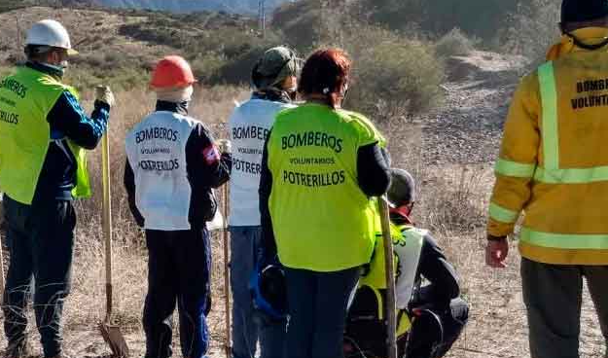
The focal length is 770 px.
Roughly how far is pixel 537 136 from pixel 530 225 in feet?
1.19

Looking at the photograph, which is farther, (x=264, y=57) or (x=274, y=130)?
(x=264, y=57)

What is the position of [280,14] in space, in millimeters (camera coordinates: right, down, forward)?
(-1151, -8117, 37576)

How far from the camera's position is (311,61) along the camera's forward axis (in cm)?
325

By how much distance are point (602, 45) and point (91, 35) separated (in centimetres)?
3682

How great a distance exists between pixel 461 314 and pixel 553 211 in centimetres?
96

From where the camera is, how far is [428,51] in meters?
15.7

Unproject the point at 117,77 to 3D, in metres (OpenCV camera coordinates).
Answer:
(-5.55, -3.02, 22.53)

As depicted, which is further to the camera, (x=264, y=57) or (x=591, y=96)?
(x=264, y=57)

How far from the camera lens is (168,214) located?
3970 millimetres

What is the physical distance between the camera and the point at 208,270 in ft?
13.5

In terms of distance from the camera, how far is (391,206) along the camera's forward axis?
12.3 feet

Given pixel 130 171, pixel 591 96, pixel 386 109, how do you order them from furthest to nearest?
pixel 386 109 → pixel 130 171 → pixel 591 96

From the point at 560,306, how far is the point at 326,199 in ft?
3.36

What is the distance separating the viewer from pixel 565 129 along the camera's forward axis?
301 cm

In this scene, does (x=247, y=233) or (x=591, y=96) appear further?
(x=247, y=233)

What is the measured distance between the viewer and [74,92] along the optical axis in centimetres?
411

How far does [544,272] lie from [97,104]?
8.15ft

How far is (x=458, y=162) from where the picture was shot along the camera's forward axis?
9934 mm

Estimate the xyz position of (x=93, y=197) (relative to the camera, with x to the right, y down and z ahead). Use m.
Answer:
(-2.12, 0.19, 7.68)

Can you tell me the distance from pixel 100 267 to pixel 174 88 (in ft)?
7.41

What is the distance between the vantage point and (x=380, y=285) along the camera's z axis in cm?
350

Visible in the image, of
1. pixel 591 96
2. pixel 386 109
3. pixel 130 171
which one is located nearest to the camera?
pixel 591 96
